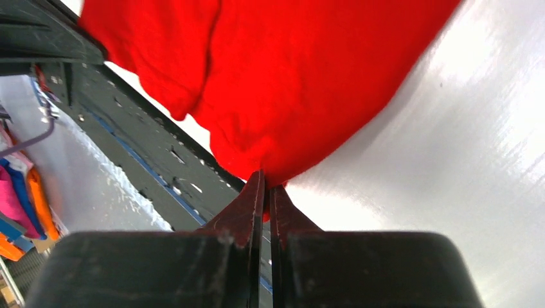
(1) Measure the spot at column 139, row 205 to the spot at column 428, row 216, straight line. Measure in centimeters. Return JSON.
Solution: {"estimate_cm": 29.9}
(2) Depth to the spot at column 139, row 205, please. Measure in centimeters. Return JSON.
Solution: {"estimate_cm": 32.0}
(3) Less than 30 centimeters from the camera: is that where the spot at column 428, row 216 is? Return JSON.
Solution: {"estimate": true}
